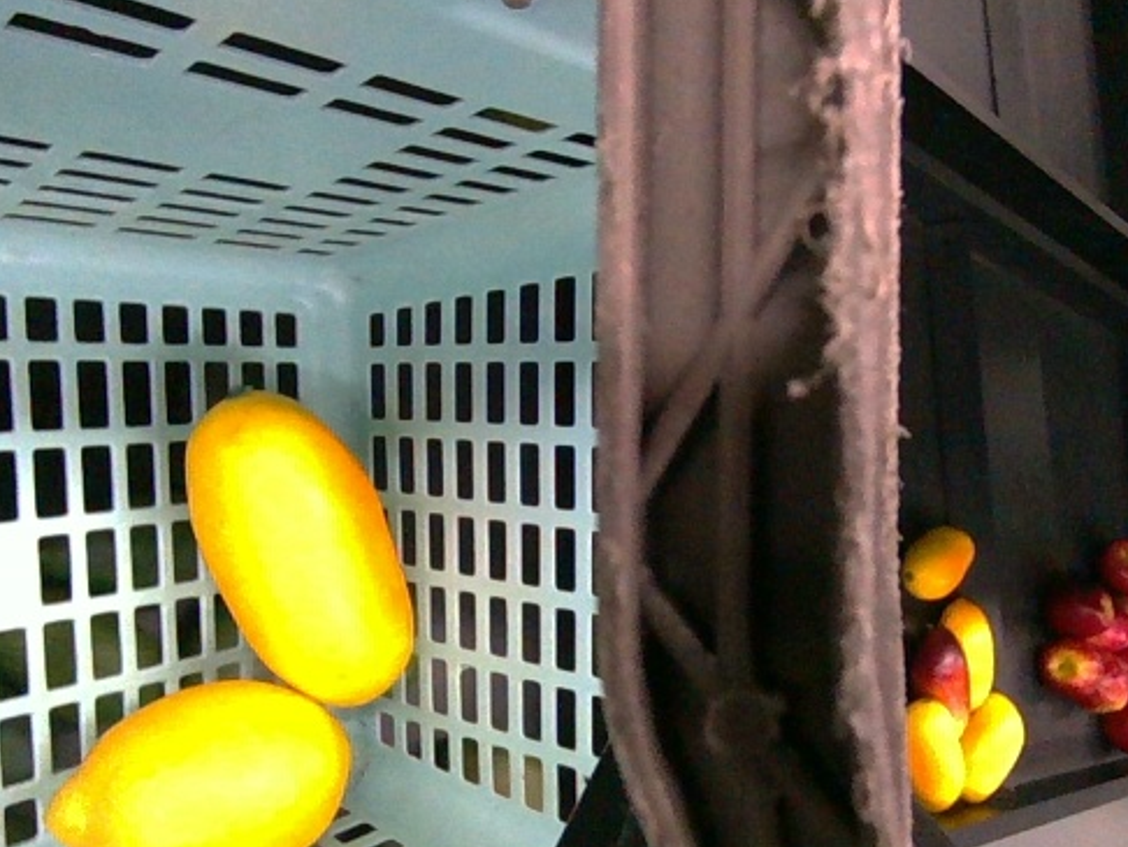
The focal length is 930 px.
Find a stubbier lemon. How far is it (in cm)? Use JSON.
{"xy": [200, 792], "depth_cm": 27.4}
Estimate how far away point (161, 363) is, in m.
0.31
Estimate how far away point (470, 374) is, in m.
0.32
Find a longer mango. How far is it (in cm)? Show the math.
Location: (300, 544)
Endpoints: (238, 396), (362, 704)
Apparent span = sqrt((362 - 238)^2 + (704 - 396)^2) = 332 px
Physical span: about 11.0 cm
Distance from the camera = focal length * physical span / apparent span = 930 * 11.0 / 332 = 30.8 cm
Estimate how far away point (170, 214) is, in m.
0.27
